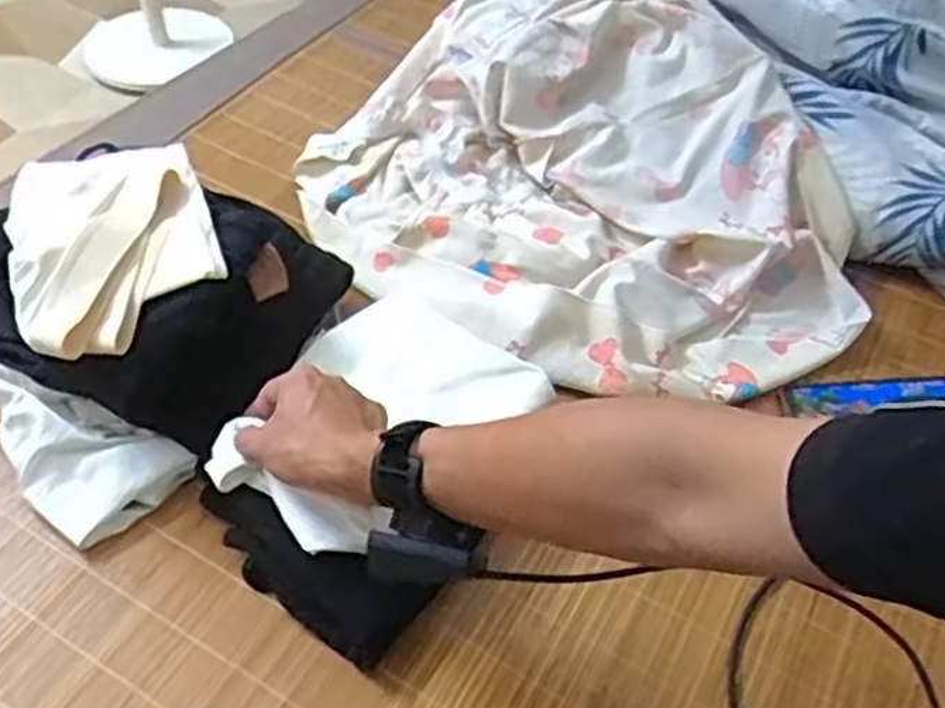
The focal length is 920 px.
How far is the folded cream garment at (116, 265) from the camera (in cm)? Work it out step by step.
Endpoints: (7, 258), (224, 258)
True size ≈ 16.3 cm
Apparent size = 224 - 7 = 217 px
Distance from the camera = focal length · true size / apparent size = 920 · 16.3 / 217 = 69.1 cm
